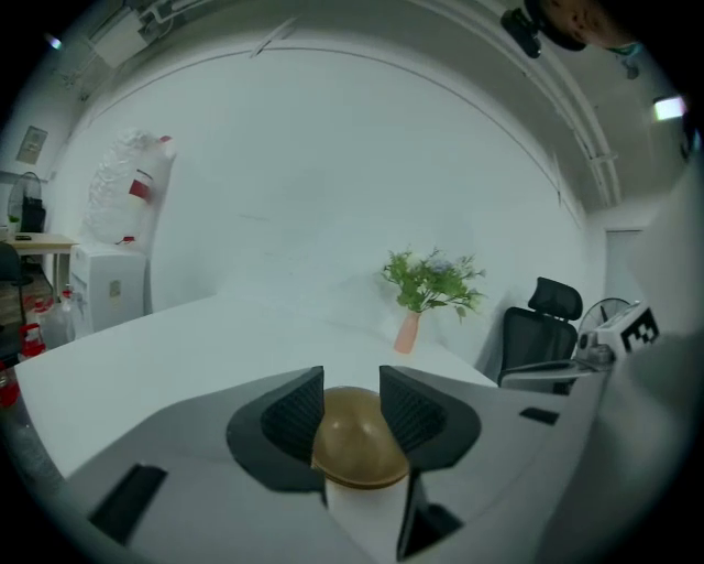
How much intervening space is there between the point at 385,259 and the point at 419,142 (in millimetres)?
550

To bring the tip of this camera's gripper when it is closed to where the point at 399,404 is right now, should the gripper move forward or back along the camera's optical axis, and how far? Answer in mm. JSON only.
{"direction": "back", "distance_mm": 29}

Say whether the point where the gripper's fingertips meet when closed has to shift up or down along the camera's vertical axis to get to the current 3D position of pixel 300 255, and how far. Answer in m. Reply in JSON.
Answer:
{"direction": "up", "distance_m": 0.150}

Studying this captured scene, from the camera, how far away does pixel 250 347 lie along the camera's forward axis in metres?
0.303

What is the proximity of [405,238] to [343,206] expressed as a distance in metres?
0.253

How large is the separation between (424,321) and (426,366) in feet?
0.842

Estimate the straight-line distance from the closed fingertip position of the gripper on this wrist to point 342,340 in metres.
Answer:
0.372

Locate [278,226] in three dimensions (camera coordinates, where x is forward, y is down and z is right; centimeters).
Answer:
(53.2, -19.7, -24.8)

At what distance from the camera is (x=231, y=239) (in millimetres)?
513

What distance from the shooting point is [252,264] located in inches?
20.96

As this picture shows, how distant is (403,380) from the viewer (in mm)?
85

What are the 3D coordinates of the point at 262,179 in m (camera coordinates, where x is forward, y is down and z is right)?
(0.505, -0.380, -0.322)

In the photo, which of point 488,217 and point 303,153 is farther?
point 488,217

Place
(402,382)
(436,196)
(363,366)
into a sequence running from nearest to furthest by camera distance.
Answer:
(402,382) → (363,366) → (436,196)

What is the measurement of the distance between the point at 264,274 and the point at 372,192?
486 millimetres

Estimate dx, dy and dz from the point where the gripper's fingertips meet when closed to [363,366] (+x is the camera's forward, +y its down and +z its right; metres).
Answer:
(0.245, 0.136, 0.021)

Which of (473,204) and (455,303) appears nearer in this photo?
(455,303)

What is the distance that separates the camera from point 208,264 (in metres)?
0.508

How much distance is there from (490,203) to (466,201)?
6.66 inches

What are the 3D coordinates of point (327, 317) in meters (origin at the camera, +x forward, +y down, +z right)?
(0.585, 0.124, -0.084)

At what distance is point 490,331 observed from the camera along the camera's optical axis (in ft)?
2.293

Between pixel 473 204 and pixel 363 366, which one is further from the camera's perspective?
pixel 473 204

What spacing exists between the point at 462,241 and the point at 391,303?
417 mm

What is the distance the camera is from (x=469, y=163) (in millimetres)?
597

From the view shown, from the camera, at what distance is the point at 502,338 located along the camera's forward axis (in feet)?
2.363

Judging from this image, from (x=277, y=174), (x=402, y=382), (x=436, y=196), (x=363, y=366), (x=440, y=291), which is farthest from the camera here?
(x=436, y=196)

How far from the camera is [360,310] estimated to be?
596 millimetres
